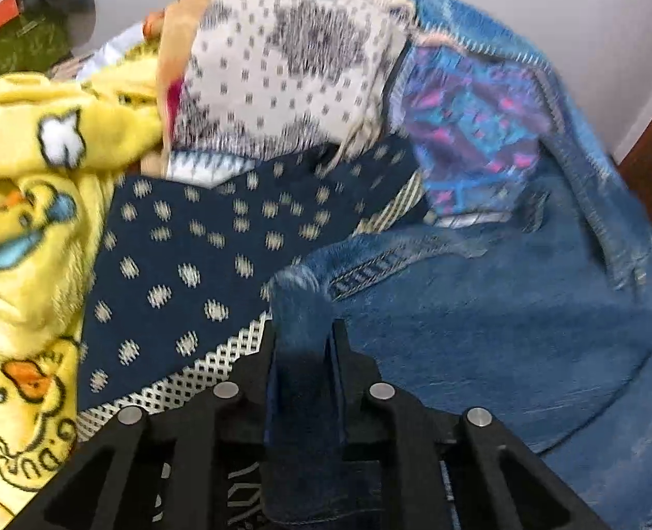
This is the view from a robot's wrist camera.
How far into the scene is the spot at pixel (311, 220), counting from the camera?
19.4 centimetres
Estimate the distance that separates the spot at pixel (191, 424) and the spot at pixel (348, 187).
18.0 centimetres
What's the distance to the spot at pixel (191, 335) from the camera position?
13.3 centimetres
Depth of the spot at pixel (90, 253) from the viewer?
14.7 centimetres
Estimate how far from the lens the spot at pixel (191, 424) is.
6.1 centimetres
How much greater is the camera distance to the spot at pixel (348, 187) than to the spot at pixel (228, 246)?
4.4 centimetres
